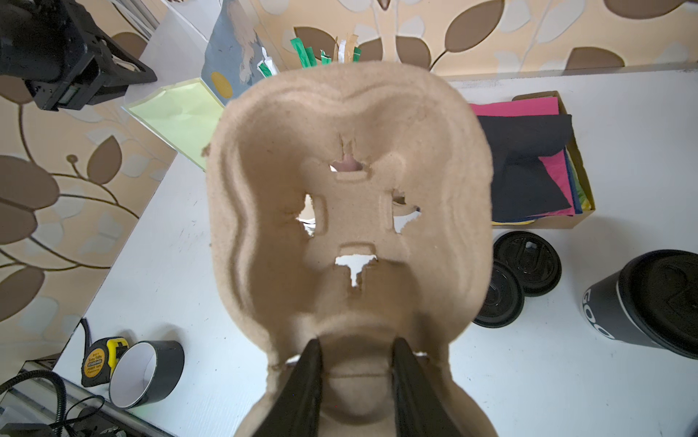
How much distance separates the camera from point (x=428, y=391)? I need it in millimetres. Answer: 68 mm.
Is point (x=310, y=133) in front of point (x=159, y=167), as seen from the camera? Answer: Yes.
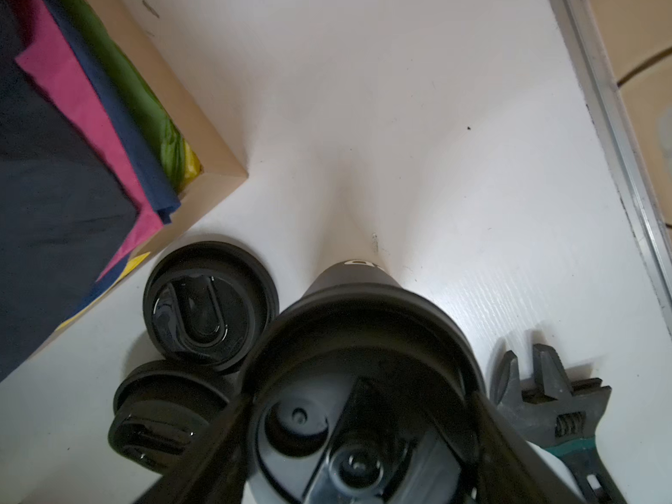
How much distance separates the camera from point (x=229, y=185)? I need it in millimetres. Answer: 184 mm.
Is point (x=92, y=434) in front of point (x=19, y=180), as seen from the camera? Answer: No.
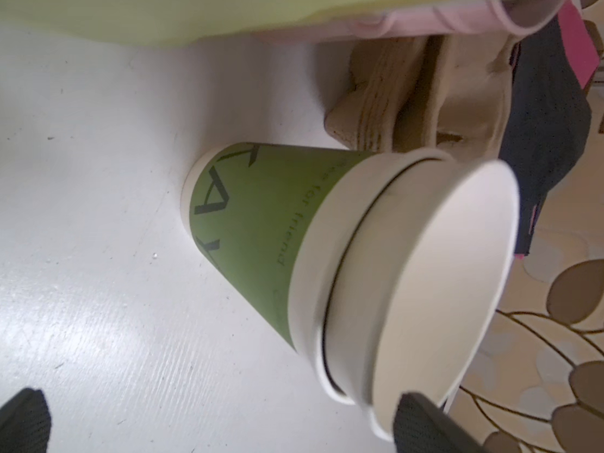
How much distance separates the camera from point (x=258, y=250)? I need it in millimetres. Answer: 135 mm.
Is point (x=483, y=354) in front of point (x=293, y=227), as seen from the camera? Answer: No.
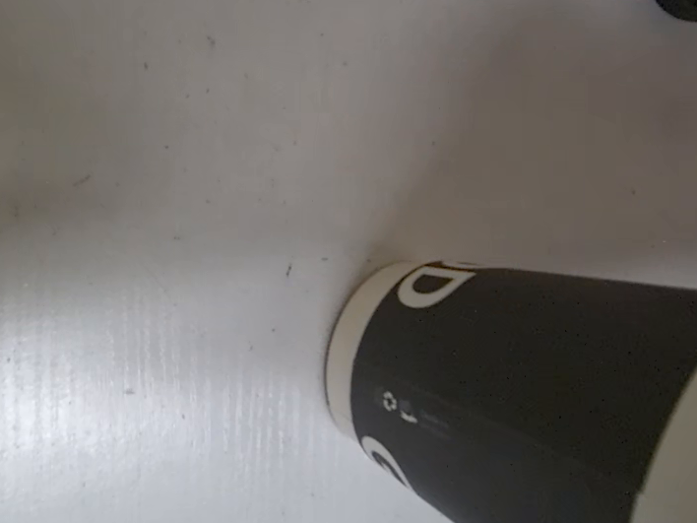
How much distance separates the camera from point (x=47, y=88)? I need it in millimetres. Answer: 141 mm.
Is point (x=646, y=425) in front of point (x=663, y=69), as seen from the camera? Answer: Yes.
